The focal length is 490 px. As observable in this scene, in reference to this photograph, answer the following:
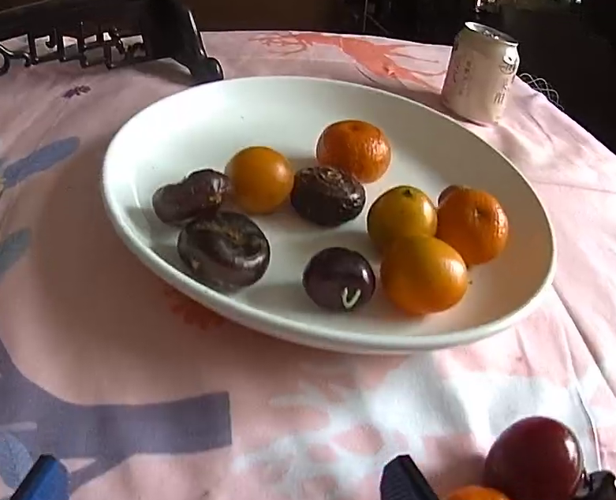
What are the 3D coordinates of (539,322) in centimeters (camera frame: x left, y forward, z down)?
(-13.0, 24.7, 3.5)

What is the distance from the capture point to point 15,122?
13.38 inches

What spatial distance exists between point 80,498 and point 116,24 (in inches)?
16.23

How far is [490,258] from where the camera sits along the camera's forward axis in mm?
245

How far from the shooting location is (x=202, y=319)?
20.8 cm

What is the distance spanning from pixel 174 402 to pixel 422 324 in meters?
0.115

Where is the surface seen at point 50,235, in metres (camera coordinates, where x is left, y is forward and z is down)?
(0.137, 0.234, -0.012)

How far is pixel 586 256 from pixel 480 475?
0.199 m

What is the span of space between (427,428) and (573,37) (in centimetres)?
201.2

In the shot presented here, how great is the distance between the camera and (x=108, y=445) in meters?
0.157

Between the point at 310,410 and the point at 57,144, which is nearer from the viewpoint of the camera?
the point at 310,410

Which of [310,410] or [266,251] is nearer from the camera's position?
[310,410]

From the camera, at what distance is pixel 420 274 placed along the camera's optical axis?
0.207 m

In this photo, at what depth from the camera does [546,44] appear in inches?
72.20

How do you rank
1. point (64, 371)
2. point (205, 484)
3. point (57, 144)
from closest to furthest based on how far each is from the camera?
point (205, 484) → point (64, 371) → point (57, 144)

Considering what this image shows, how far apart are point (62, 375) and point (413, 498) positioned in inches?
5.85

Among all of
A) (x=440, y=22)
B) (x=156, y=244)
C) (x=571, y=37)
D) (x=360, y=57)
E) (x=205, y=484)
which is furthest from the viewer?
(x=440, y=22)

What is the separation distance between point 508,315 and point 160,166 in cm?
20.8

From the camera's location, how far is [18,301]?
0.200 metres

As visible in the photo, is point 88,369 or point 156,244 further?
point 156,244

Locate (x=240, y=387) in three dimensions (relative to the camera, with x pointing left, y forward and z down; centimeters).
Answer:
(2.6, 18.6, 5.4)

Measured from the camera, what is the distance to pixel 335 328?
20.6 cm

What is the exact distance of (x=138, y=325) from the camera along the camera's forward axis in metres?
0.200
